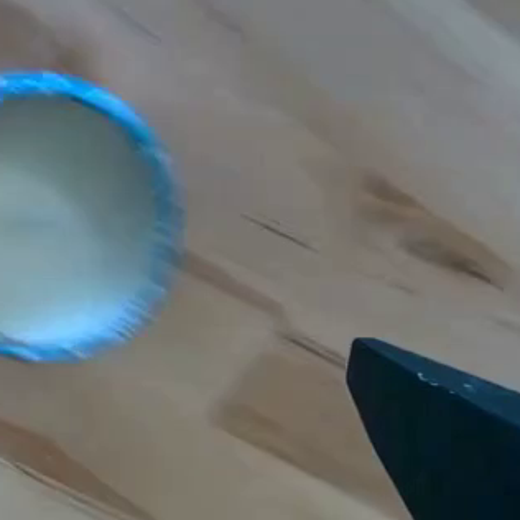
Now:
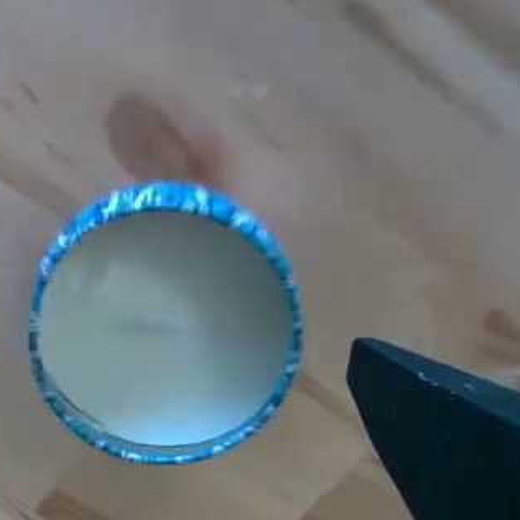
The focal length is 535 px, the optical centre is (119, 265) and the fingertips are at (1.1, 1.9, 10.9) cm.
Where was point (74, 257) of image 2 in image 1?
out of view
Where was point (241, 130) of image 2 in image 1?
[110, 18]
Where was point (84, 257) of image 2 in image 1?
out of view
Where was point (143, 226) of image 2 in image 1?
[3, 117]
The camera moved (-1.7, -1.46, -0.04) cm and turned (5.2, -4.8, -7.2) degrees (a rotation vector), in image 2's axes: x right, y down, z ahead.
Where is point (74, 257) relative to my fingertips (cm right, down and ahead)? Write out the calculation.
Same point in image 1: out of view, so can't triangulate
Estimated depth ~ 12.1 cm
Right of the camera = (x - centre x) * depth / focal length = (74 - 119) * 12.1 / 535 = -1.0 cm
Down from the camera = (y - centre y) * depth / focal length = (257 - 265) * 12.1 / 535 = -0.2 cm
Offset = (right, down, depth) - fingertips = (-1.0, -0.2, 12.1) - (1.1, 1.9, 10.9) = (-2.1, -2.1, 1.2) cm
Between the fingers? no
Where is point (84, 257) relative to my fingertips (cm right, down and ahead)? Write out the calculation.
Same point in image 1: out of view, so can't triangulate
Estimated depth ~ 12.1 cm
Right of the camera = (x - centre x) * depth / focal length = (84 - 119) * 12.1 / 535 = -0.8 cm
Down from the camera = (y - centre y) * depth / focal length = (257 - 265) * 12.1 / 535 = -0.2 cm
Offset = (right, down, depth) - fingertips = (-0.8, -0.2, 12.1) - (1.1, 1.9, 10.9) = (-1.9, -2.1, 1.2) cm
Between the fingers? no
